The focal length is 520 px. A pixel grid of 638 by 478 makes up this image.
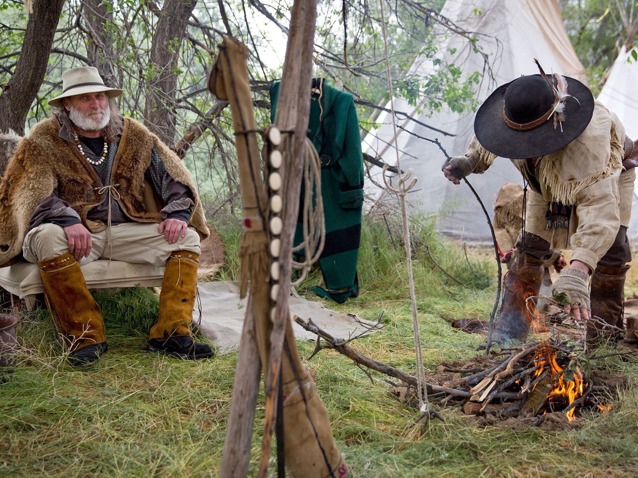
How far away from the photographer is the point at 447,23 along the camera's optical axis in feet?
17.6

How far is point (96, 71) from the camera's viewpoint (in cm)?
319

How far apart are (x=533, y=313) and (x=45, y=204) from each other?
9.52ft

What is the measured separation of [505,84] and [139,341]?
2598mm

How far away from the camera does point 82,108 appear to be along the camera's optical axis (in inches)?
121

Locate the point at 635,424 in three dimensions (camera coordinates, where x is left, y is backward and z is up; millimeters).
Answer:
(-1249, -2050, -732)

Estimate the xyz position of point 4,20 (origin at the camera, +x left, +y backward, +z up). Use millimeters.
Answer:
(4716, -7744, 3283)

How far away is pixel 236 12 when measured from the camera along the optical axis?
553 cm

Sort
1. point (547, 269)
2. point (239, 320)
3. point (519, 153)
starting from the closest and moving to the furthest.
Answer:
point (519, 153) → point (239, 320) → point (547, 269)

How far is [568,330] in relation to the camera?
3811 millimetres

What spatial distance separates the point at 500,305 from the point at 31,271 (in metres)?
3.15

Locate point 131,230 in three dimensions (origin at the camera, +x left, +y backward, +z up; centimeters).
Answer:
(113, -311, 5)

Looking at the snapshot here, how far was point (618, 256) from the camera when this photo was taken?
293cm

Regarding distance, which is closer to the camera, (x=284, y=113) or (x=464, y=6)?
(x=284, y=113)

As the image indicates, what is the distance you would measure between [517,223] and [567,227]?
1681 mm

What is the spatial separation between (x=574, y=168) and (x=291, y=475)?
195 cm

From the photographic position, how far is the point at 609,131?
252 cm

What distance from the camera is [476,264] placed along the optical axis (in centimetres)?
539

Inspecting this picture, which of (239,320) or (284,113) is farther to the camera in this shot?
(239,320)

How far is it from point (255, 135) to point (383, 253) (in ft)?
12.1

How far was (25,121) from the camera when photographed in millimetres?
3657

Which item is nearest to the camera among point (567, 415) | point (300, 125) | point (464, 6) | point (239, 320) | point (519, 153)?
point (300, 125)

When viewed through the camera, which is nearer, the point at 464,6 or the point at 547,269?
the point at 547,269
